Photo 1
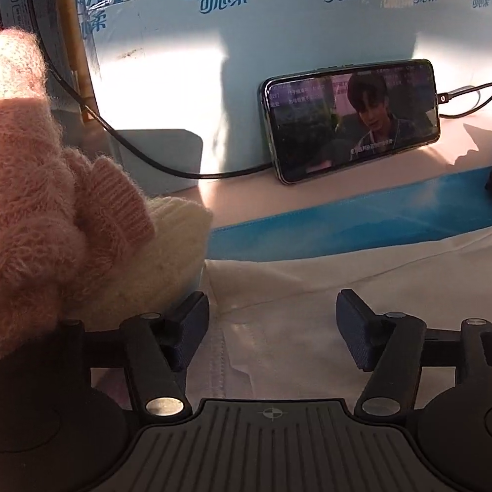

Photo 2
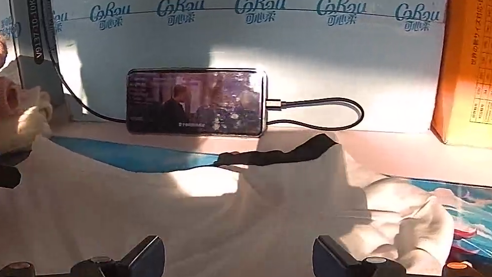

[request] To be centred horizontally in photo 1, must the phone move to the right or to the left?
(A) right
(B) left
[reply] (B)
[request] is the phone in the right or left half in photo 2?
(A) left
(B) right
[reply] (A)
